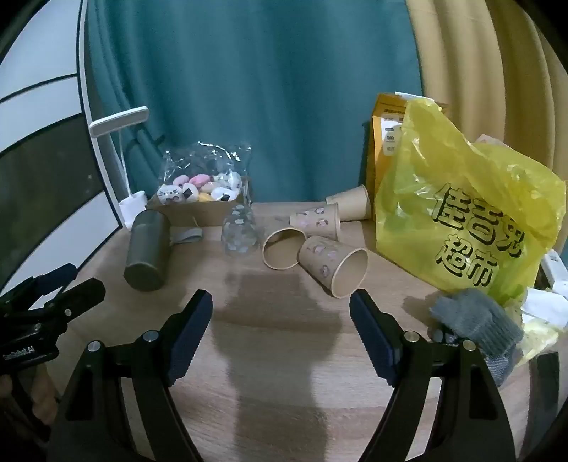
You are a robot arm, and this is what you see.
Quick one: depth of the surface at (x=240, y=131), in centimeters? Approximately 46.5 cm.
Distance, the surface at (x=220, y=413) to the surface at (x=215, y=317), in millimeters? Approximately 137 mm.
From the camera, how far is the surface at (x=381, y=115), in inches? Approximately 12.6 in.
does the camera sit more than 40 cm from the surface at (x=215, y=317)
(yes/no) No.
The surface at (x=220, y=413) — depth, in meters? Approximately 0.166 m.
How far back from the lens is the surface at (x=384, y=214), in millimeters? Approximately 330 mm.
